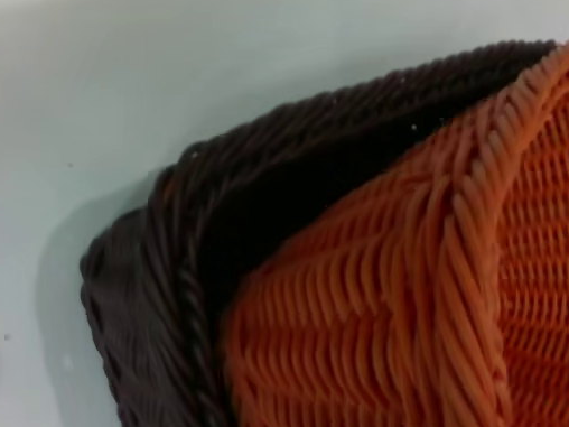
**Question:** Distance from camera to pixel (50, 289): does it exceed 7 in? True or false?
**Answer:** true

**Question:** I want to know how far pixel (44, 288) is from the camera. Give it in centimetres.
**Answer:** about 25.7 cm

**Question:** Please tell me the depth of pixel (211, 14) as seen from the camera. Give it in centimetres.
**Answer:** about 30.4 cm

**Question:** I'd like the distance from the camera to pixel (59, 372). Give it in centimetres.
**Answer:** about 26.4 cm

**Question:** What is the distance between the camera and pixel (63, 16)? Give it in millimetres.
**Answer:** about 255 mm

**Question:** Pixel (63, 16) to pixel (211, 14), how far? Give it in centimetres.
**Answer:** about 7.2 cm

